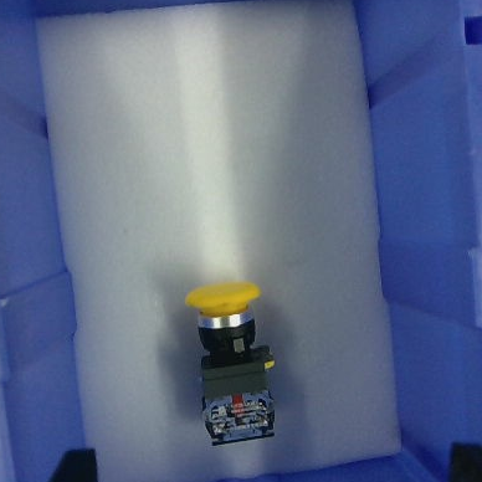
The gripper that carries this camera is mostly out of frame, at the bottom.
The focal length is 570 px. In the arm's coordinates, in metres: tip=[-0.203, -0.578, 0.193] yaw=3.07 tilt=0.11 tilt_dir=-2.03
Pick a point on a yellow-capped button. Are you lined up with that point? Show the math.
Yellow-capped button: at (229, 298)
Where the gripper would land: (242, 373)
Offset right in the picture ≈ -0.006 m
Offset up in the picture ≈ 0.038 m
Picture right, in the arm's axes = (cos(yaw), sin(yaw)) = (cos(3.07), sin(3.07)) = (-0.997, 0.072)
Picture up, in the arm's axes = (-sin(yaw), cos(yaw)) = (-0.072, -0.997)
Move = offset right × picture right + offset up × picture up = -0.006 × (-0.997, 0.072) + 0.038 × (-0.072, -0.997) = (0.003, -0.038) m
Target = tip + move = (-0.203, -0.578) + (0.003, -0.038) = (-0.200, -0.616) m
Distance to move = √(0.003² + (-0.038)²) = 0.038 m
Lined up (within 0.02 m)? 0.038 ≥ 0.02, so no
